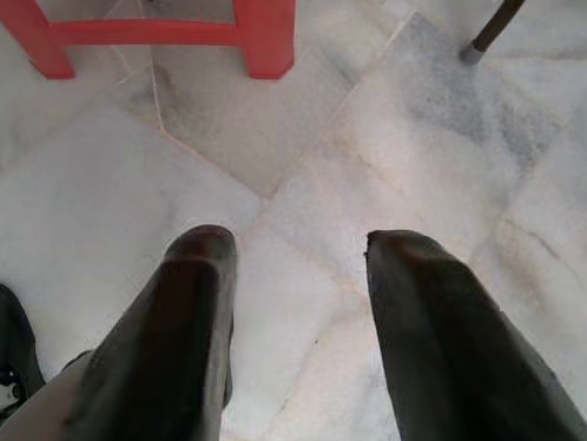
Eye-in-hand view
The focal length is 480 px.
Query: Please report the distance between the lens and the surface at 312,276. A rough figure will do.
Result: Around 26 inches
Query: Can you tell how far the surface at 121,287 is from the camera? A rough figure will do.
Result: Around 25 inches
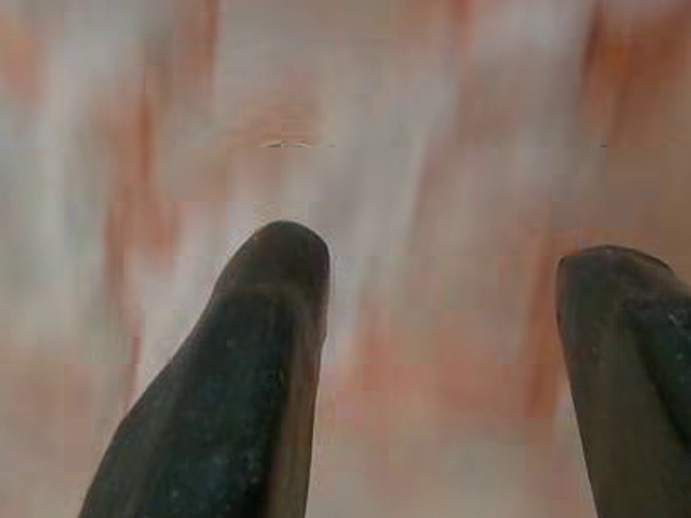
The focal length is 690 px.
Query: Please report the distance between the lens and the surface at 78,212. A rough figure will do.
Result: Around 10 inches
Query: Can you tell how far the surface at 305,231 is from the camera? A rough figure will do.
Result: Around 4 inches
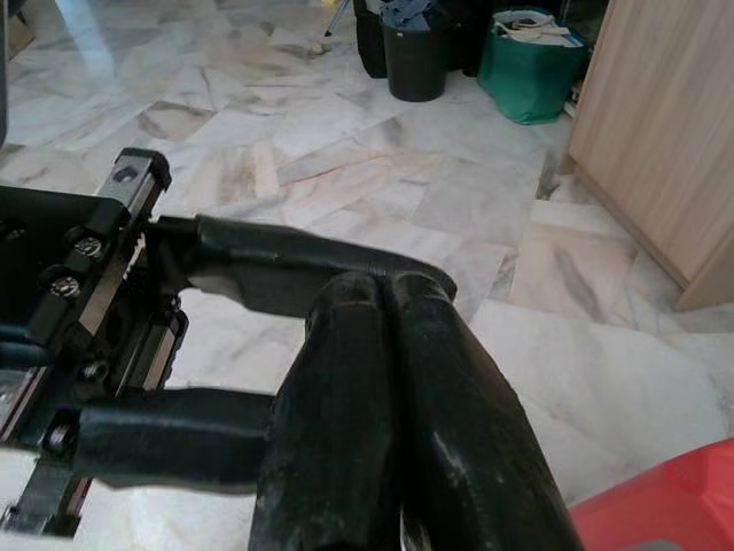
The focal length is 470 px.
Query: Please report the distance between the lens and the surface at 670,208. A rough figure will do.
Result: Around 41 inches
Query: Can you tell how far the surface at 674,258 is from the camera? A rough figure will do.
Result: Around 42 inches
